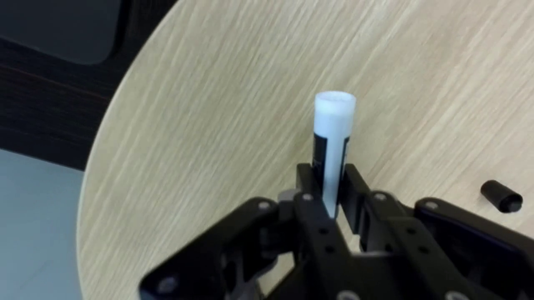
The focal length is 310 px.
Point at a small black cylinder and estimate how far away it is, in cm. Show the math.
Pixel: (500, 195)
Edge pixels: (495, 207), (507, 187)
Size in pixels = √((507 − 495)² + (207 − 187)²) = 23 px
Physical size ≈ 1.8 cm
Depth = focal length × physical size ÷ size in pixels = 310 × 1.8 ÷ 23 = 24.3 cm
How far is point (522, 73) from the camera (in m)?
0.21
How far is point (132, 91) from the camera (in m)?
0.21
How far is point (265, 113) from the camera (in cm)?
21.8
